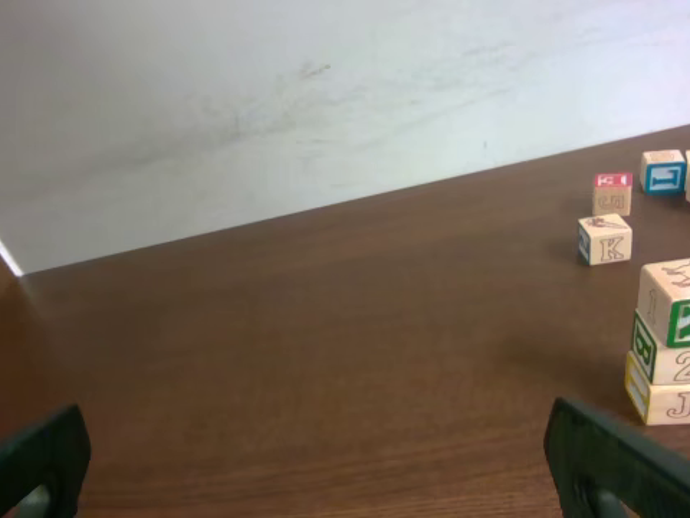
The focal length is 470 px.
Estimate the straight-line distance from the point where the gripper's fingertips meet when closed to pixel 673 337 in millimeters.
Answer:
210

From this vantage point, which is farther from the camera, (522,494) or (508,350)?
(508,350)

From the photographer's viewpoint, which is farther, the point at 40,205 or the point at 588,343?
the point at 40,205

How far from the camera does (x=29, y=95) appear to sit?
0.567 m

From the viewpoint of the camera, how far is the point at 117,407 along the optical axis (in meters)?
0.381

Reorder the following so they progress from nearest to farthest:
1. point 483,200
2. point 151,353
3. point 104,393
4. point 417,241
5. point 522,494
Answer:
point 522,494, point 104,393, point 151,353, point 417,241, point 483,200

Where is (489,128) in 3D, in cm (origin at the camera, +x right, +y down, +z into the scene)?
(17.7, -16.0, 58.4)

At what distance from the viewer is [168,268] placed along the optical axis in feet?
1.943

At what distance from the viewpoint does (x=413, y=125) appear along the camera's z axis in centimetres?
58.2

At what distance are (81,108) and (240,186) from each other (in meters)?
0.222

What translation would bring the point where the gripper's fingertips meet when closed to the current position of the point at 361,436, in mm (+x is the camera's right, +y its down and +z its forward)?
(16, 81, 208)

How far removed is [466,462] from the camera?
0.272 metres

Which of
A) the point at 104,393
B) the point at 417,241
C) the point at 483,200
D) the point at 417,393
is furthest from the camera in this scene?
the point at 483,200

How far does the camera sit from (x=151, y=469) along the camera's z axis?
318 mm

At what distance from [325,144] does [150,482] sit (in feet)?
1.396

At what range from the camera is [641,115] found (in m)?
0.578

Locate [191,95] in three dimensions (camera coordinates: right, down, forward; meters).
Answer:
(-0.189, -0.201, 0.563)

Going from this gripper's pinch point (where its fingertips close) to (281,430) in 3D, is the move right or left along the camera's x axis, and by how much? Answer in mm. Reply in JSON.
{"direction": "left", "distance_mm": 39}

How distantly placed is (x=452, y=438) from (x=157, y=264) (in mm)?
462

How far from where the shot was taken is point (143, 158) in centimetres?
60.6

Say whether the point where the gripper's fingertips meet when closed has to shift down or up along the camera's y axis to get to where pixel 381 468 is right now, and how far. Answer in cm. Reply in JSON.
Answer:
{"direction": "down", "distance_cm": 9.2}

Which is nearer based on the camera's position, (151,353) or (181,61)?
(151,353)

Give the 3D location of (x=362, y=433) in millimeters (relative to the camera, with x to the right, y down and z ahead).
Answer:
(11, 114, 305)

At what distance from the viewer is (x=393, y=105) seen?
569 millimetres

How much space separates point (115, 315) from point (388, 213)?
34.0cm

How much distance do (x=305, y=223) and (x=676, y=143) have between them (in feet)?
1.457

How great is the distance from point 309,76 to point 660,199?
0.389 metres
